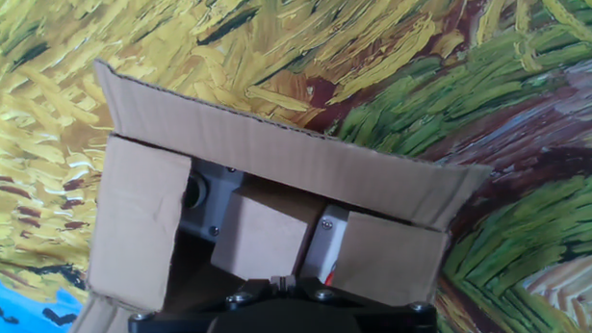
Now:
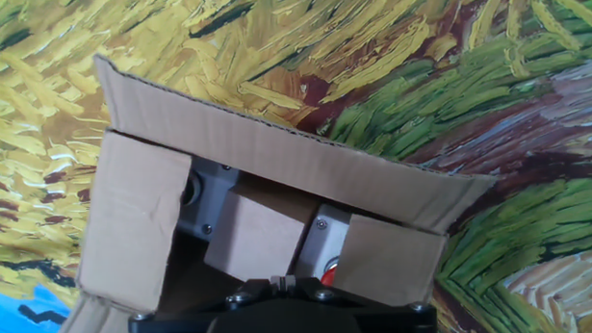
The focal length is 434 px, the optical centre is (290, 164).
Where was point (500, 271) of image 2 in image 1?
[518, 272]
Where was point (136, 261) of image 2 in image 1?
[141, 262]
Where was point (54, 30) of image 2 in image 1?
[69, 43]
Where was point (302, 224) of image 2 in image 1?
[305, 224]
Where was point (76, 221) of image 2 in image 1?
[92, 226]
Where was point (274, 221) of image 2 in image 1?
[278, 222]
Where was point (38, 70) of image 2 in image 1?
[55, 82]
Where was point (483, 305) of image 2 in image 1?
[502, 307]
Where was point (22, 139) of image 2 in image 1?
[42, 148]
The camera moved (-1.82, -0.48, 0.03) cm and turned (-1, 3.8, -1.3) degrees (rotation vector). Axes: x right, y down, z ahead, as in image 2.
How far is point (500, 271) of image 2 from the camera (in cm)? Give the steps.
Match in image 1: (518, 272)
Lens distortion: small
Without the rotation = (518, 272) rotated by (1, -3.8, 1.3) degrees = (479, 265)
Parallax in x = 479 − 500 = -21 px
Pixels from centre = 479 − 290 = 189 px
Depth = (focal length × move right − pixels from centre × move ahead) ÷ parallax = (434 × (-1.82) − 189 × 0.03) ÷ (-21) = (-789.88 − 5.67) ÷ (-21) = -795.55 ÷ (-21) = 37.9 cm
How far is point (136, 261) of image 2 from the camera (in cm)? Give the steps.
Match in image 1: (141, 262)
Lens distortion: small
Without the rotation = (141, 262) rotated by (1, -3.8, 1.3) degrees = (106, 253)
Parallax in x = 106 − 136 = -30 px
Pixels from centre = 106 − 290 = -184 px
Depth = (focal length × move right − pixels from centre × move ahead) ÷ parallax = (434 × (-1.82) − (-184) × 0.03) ÷ (-30) = (-789.88 − (-5.52)) ÷ (-30) = -784.36 ÷ (-30) = 26.1 cm
